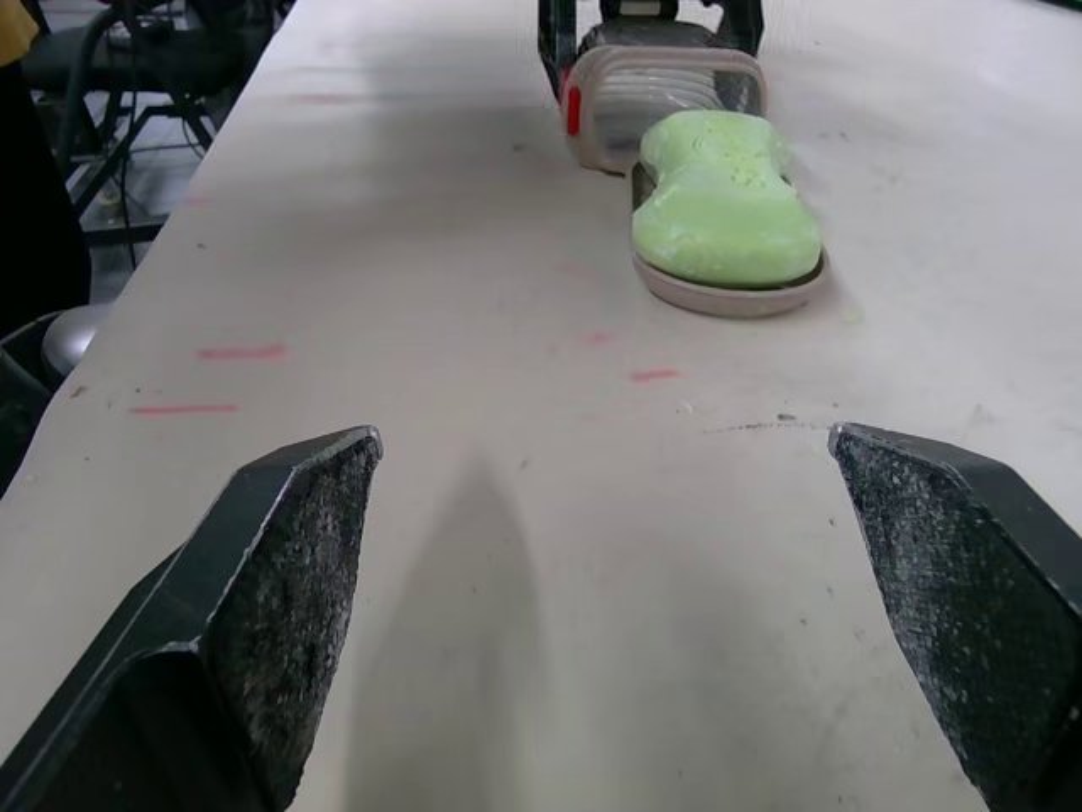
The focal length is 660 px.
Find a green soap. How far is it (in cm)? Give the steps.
Position in the image: (722, 224)
Edges: (648, 199), (798, 199)
Size in the image = 798 − 648 = 150 px
Real size ≈ 4.0 cm
Distance = focal length × real size / size in the image = 660 × 4.0 / 150 = 17.6 cm
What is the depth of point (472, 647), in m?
0.10
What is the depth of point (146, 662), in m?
0.05
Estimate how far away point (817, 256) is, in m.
0.17
